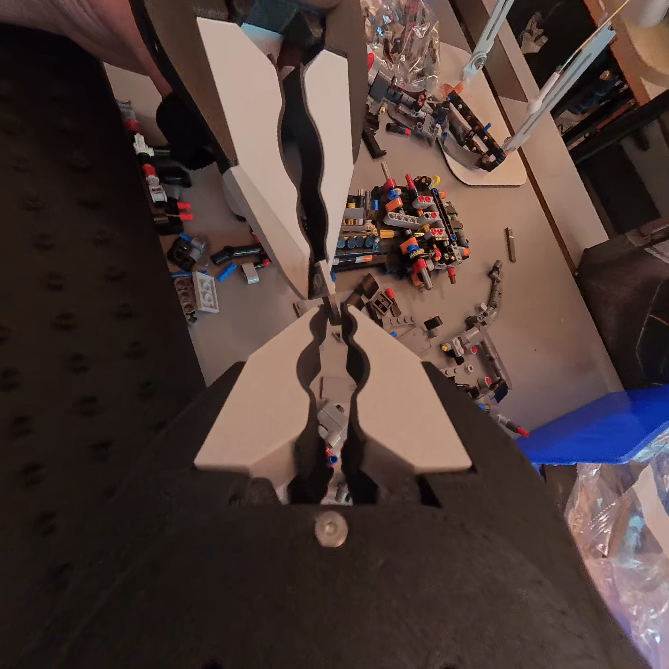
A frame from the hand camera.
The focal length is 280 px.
What's the distance from my viewpoint to the surface at (43, 404)?
about 12.7 cm

Straight-line distance, the surface at (310, 32) to the surface at (43, 404)?
about 19.4 cm

What's the as-the-crow-flies distance from the surface at (608, 539) to the surface at (436, 145)?
about 41.1 cm

Please give distance of the surface at (82, 456) from the surface at (24, 492).
about 2.1 cm

What's the range from the camera to the surface at (436, 145)?
about 33.9 cm

I'd like the distance from the camera to the surface at (310, 32).
about 11.0 cm

